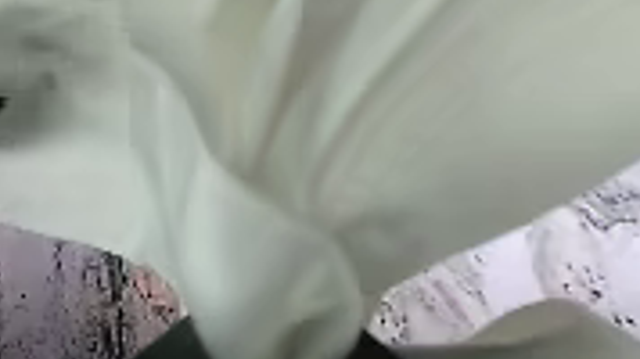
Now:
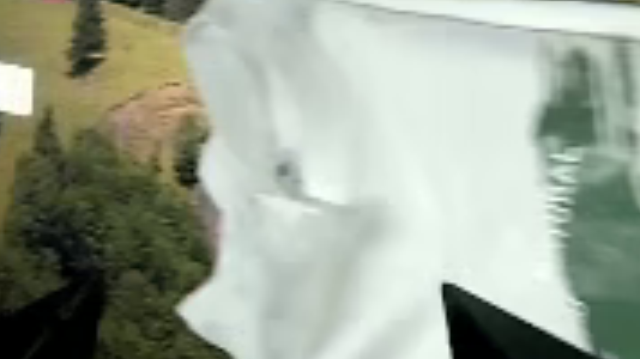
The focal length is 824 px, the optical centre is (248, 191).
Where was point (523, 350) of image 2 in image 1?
on the gripper
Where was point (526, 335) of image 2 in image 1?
on the gripper
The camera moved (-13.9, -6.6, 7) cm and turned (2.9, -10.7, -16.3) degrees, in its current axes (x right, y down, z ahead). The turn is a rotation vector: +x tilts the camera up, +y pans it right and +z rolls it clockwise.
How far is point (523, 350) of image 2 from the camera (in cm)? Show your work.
In image 1: it moves with the camera, so can't triangulate
Depth by eye ≈ 13.1 cm
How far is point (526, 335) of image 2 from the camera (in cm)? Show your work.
In image 1: it moves with the camera, so can't triangulate
Depth by eye ≈ 13.8 cm
